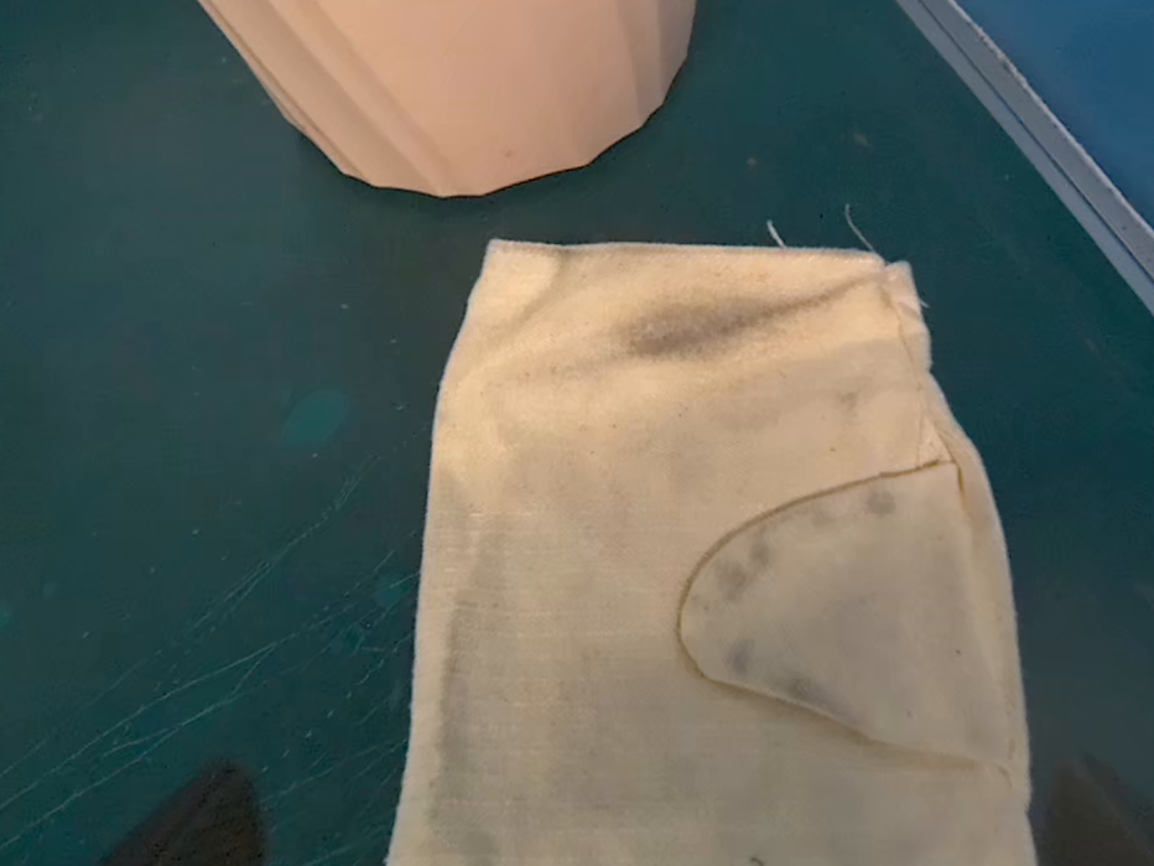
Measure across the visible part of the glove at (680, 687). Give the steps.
Real size ≈ 14.2 cm
Edge pixels: (412, 687), (1022, 687)
Apparent size = 1022 - 412 = 610 px
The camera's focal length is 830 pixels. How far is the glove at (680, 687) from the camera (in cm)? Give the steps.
Distance = focal length × real size / apparent size = 830 × 14.2 / 610 = 19.3 cm
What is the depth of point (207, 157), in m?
0.295
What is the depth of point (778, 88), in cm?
30.9
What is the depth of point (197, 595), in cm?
21.3
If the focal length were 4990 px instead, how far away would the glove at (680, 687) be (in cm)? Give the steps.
Distance = focal length × real size / apparent size = 4990 × 14.2 / 610 = 116.2 cm
